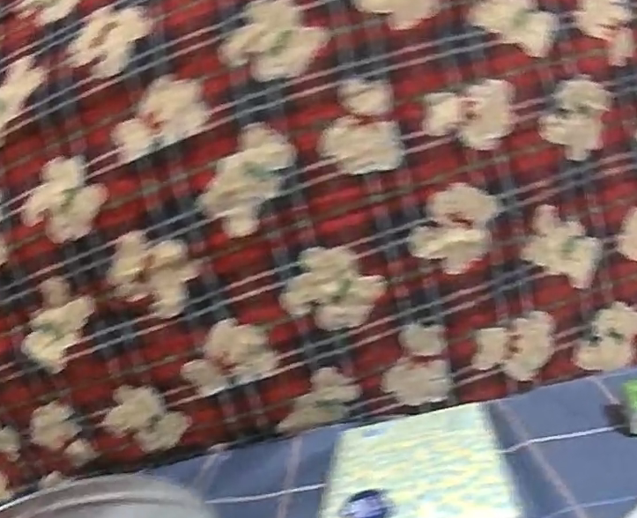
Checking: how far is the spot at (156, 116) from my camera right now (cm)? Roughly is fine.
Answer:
Estimated at 41 centimetres.
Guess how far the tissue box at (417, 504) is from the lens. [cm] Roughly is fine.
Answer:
22 centimetres from the camera.
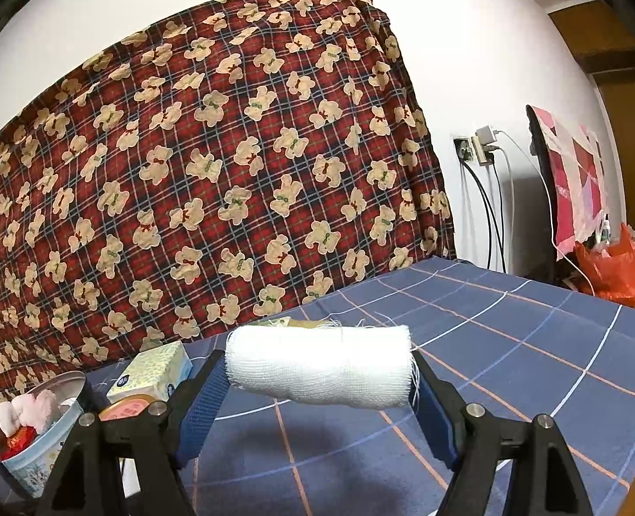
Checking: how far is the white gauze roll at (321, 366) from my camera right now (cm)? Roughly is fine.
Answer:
Estimated at 10 centimetres.
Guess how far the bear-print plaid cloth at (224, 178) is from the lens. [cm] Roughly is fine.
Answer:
49 centimetres from the camera.
